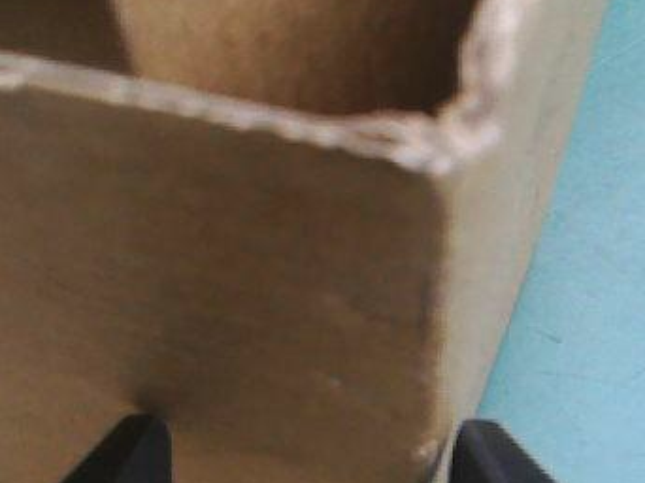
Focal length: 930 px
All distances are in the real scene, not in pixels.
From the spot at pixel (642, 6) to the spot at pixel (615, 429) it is 0.13 m.
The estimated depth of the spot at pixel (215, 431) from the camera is 0.13 m.
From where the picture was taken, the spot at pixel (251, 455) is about 0.13 m away.
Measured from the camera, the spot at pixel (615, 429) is 0.23 m away.
